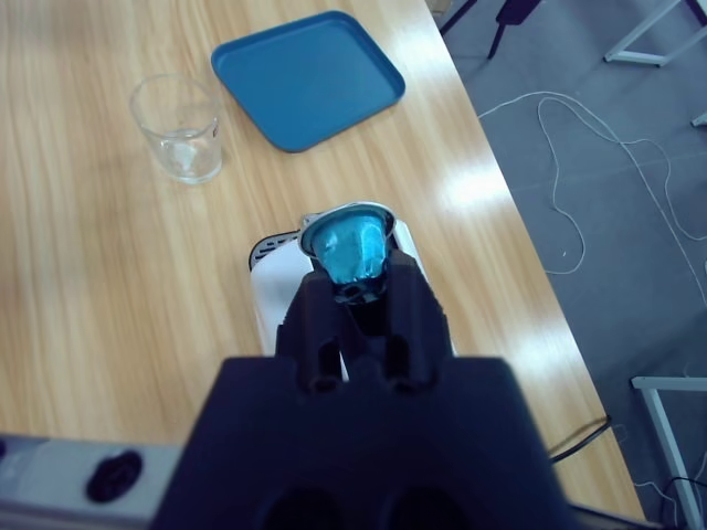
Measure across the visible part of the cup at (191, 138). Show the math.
Real size ~ 13.6 cm
Endpoints: (156, 75), (212, 176)
Size in the image = sqrt((212 - 156)**2 + (176 - 75)**2) = 115 px
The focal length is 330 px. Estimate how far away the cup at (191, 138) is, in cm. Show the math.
Depth = focal length * real size / size in the image = 330 * 13.6 / 115 = 39.0 cm
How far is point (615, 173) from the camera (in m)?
1.872
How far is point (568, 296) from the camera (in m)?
1.515
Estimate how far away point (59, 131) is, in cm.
33.7
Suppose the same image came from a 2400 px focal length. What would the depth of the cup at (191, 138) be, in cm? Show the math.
Depth = focal length * real size / size in the image = 2400 * 13.6 / 115 = 283.8 cm
